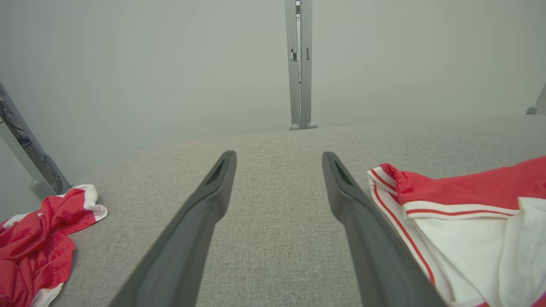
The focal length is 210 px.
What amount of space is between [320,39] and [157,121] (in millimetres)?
634

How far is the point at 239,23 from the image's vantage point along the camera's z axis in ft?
2.04

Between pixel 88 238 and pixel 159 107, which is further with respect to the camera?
pixel 159 107

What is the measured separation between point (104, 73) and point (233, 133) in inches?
18.40

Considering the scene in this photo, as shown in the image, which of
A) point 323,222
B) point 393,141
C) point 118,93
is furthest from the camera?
point 118,93

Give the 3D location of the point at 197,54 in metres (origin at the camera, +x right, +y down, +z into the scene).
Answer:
(-0.238, -0.294, 0.657)

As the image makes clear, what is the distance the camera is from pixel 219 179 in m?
0.09

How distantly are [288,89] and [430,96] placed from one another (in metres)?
0.53

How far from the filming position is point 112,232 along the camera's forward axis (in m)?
0.25

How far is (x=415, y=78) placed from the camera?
0.72 m

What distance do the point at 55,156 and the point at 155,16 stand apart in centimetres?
71.0

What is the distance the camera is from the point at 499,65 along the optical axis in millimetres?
701

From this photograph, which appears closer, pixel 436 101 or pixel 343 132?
pixel 343 132

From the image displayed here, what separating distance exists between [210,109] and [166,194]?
0.49 m

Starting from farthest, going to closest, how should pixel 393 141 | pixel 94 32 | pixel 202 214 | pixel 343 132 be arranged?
pixel 94 32, pixel 343 132, pixel 393 141, pixel 202 214

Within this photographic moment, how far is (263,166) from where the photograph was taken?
33.1 centimetres

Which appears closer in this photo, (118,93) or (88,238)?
(88,238)

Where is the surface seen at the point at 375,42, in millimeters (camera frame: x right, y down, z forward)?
(328, -335, 658)

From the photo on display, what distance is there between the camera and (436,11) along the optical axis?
61.7 cm

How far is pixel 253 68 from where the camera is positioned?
0.69 metres

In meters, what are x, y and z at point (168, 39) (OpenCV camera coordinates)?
(-0.320, -0.331, 0.632)

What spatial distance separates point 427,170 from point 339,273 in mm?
201

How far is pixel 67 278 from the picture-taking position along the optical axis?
20.1 centimetres
